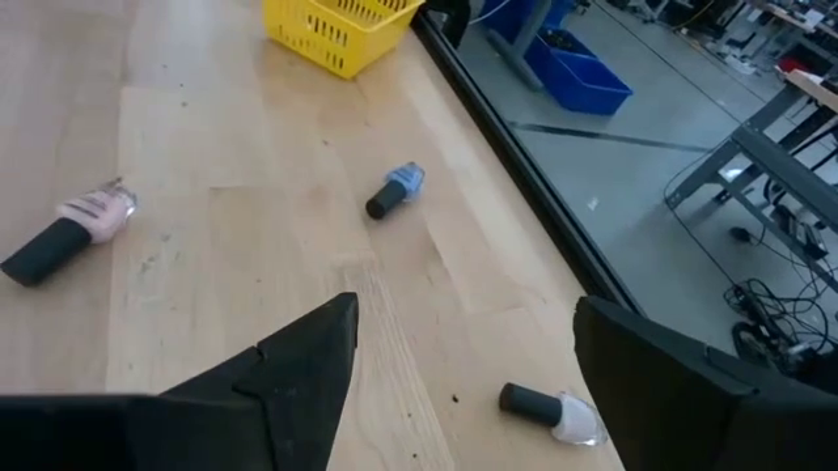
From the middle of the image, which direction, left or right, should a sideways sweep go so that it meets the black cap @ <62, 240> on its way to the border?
left

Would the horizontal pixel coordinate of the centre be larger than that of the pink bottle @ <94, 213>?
yes

